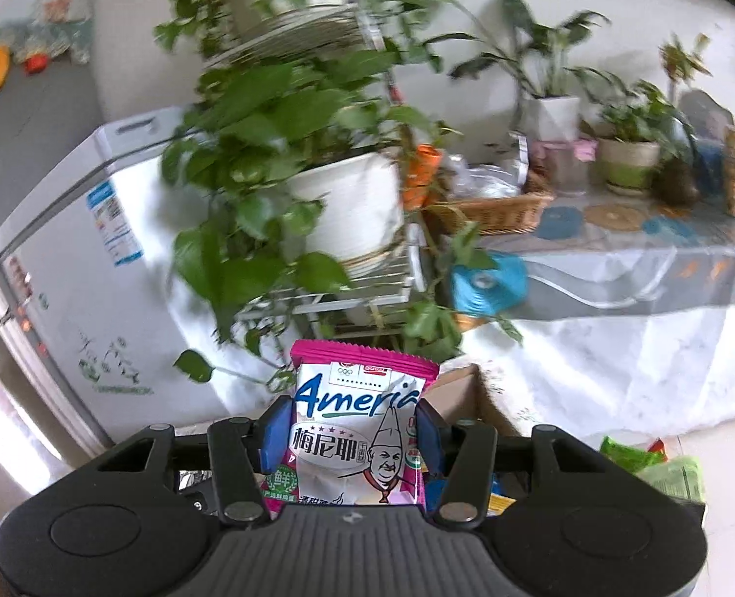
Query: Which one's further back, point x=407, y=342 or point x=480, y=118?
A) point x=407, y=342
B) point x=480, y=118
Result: B)
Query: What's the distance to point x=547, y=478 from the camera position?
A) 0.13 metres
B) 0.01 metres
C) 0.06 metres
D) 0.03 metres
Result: C)
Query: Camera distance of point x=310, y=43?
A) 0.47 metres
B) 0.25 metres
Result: A)
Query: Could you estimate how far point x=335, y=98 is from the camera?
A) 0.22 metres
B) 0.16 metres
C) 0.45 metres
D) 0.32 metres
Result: D)
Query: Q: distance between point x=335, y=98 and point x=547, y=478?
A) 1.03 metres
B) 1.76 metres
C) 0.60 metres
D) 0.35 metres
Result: D)
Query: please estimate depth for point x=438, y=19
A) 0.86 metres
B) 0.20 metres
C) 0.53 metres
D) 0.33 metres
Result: C)
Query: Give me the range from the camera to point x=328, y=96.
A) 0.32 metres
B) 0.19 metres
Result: A)
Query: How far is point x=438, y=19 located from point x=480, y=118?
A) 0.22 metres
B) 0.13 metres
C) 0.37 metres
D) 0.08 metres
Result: A)
